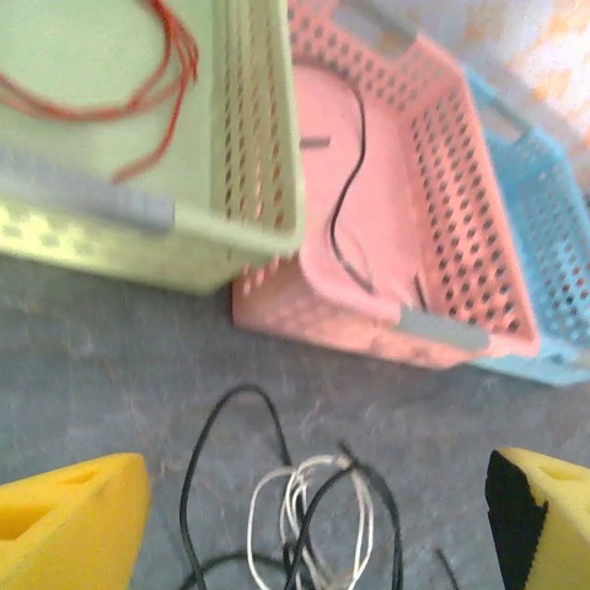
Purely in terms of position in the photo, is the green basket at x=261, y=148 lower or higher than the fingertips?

In the photo, the green basket at x=261, y=148 appears higher than the fingertips.

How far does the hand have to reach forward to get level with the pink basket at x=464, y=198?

344 mm in the pointing direction.

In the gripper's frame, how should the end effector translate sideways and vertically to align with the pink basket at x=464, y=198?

The alignment correction needed for the pink basket at x=464, y=198 in gripper coordinates is 126 mm right and 33 mm down.

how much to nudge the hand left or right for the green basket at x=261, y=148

32 mm left, roughly.

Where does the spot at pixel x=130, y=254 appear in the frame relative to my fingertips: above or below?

The spot at pixel x=130, y=254 appears above the fingertips in the frame.

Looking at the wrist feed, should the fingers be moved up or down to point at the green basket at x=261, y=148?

Up, in the image.

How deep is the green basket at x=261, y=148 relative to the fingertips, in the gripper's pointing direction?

That'd be 211 mm.

